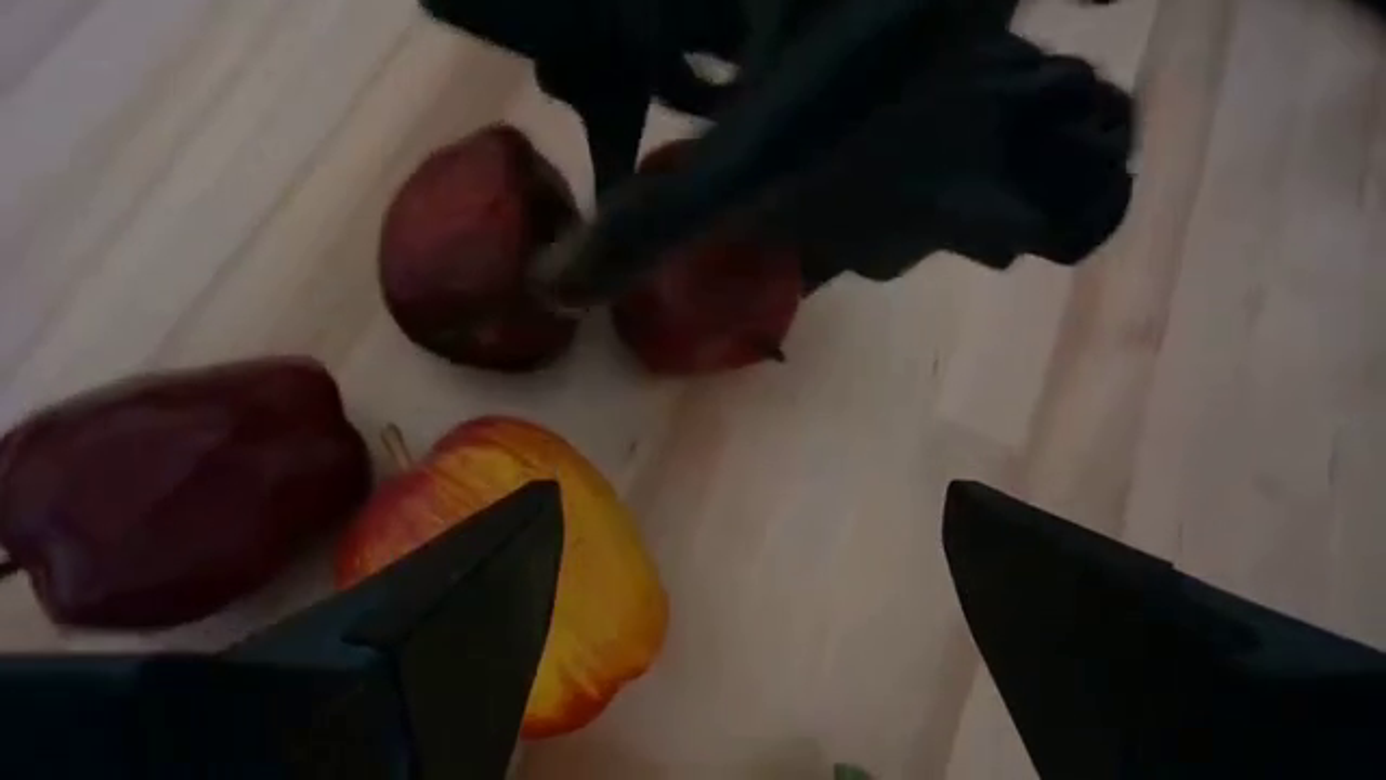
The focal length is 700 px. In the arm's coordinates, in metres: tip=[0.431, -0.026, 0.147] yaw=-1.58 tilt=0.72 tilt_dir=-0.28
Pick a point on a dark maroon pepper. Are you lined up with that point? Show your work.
Dark maroon pepper: at (185, 473)
Spot straight below the gripper: (668, 569)
Gap right in the image ≈ -0.119 m
Gap up in the image ≈ 0.021 m
Image right, in the arm's axes = (cos(yaw), sin(yaw)) = (cos(-1.58), sin(-1.58)) = (-0.009, -1.000)
Image up, in the arm's axes = (-sin(yaw), cos(yaw)) = (1.000, -0.009)
Move = gap right * image right + gap up * image up = -0.119 * (-0.009, -1.000) + 0.021 * (1.000, -0.009) = (0.022, 0.119) m
New position = tip + move = (0.431, -0.026) + (0.022, 0.119) = (0.453, 0.093) m
Length of the move = sqrt(0.022^2 + 0.119^2) = 0.121 m
Lined up (within 0.02 m)? 0.121 >= 0.02, so no
